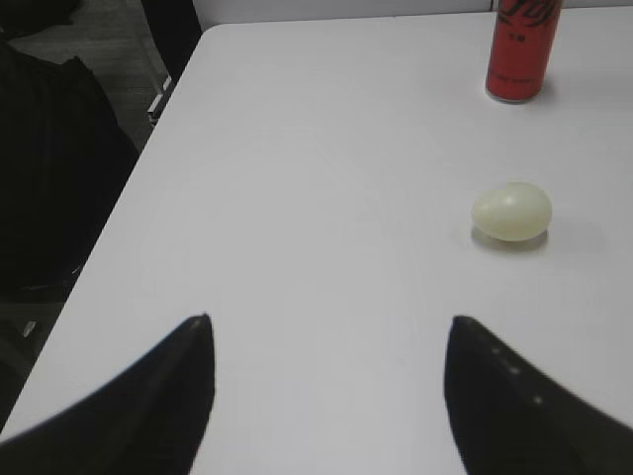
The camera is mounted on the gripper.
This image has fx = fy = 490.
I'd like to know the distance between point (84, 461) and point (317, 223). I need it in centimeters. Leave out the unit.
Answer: 36.1
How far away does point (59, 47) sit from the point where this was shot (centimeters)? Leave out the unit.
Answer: 219.9
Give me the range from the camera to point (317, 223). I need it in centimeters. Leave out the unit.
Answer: 42.1
